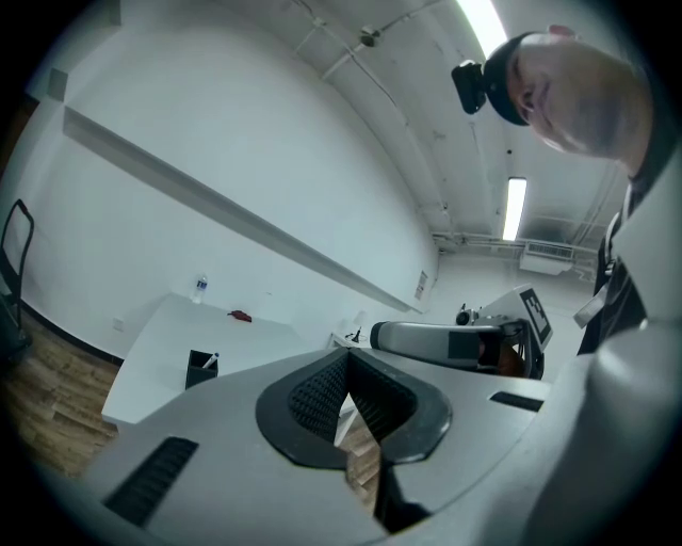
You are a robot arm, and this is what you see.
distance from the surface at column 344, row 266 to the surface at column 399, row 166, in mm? Approximately 1536 millimeters
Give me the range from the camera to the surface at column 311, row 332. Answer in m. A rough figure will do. Approximately 1.54 meters
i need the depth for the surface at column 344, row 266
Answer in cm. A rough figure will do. Approximately 151 centimeters
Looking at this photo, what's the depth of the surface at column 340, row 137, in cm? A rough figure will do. Approximately 122 centimeters
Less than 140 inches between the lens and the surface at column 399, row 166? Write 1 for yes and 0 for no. 1
